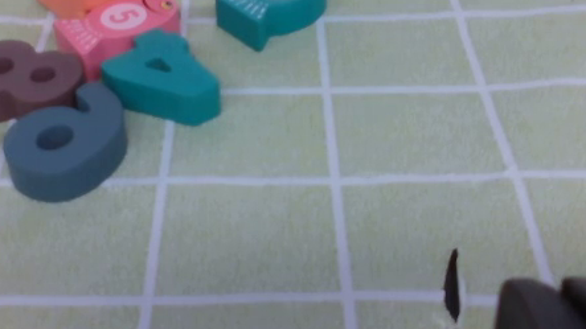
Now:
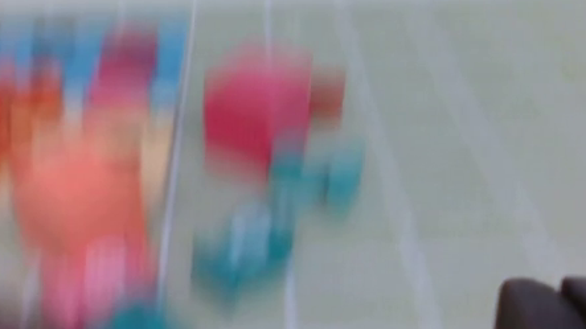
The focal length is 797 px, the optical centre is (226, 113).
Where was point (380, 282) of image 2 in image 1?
[419, 36]
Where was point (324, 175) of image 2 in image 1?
out of view
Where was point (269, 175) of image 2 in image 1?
out of view
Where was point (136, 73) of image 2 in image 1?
out of view
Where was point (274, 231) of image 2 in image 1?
out of view
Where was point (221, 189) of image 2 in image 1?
out of view
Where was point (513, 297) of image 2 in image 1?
on the gripper
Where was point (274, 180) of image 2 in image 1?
out of view
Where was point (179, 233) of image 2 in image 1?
out of view
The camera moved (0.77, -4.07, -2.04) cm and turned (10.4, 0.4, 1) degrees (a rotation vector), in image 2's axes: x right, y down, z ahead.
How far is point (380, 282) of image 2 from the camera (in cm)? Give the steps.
Same point in image 1: (419, 36)
Lens distortion: small
Corrected for the turn = (419, 36) rotated by (-10.4, -0.4, -1) degrees = (413, 178)
Parallax in y = 178 - 282 = -104 px
Pixels from centre = 178 - 113 = 65 px
Depth = (focal length * move down - pixels from centre * move ahead) / parallax = (797 * (-4.07) - 65 * (-2.04)) / (-104) = (-3243.79 - (-132.6)) / (-104) = -3111.19 / (-104) = 29.9 cm
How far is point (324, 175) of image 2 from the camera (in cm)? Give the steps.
Same point in image 1: out of view, so can't triangulate
Depth ~ 34.8 cm
